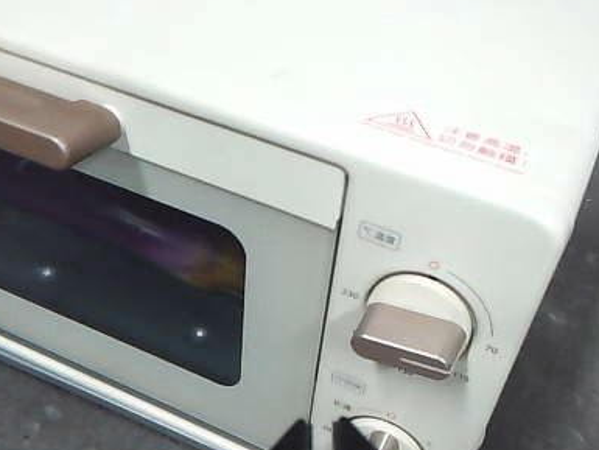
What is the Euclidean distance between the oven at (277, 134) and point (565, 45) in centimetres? 13.2 cm
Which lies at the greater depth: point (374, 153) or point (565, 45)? point (565, 45)
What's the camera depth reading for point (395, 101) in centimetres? 22.4 cm
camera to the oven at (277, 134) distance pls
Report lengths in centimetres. 20.8 cm
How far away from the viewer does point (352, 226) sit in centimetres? 21.3 cm
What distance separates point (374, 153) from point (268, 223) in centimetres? 4.8 cm
